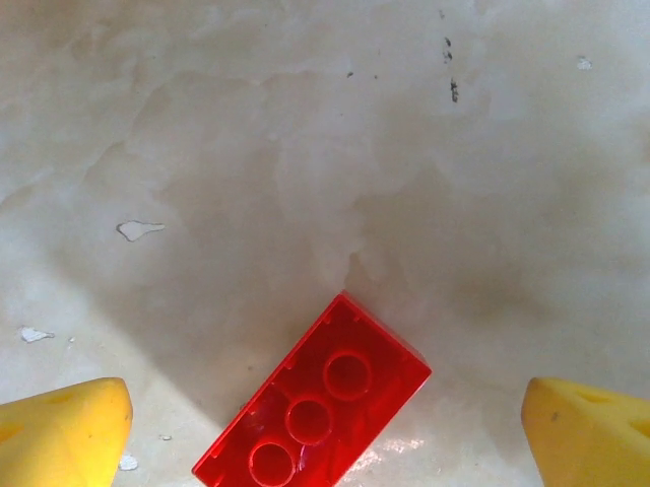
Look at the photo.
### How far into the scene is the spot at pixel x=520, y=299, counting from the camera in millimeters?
~122 mm

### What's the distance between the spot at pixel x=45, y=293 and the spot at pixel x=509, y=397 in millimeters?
~157 mm

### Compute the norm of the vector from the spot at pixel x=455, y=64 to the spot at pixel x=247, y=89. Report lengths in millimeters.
~68 mm

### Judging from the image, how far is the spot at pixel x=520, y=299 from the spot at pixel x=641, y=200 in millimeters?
~47 mm

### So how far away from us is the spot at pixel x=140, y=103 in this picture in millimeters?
~136 mm

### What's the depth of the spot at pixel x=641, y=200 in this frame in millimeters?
~119 mm

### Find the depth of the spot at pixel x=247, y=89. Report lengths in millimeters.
~132 mm

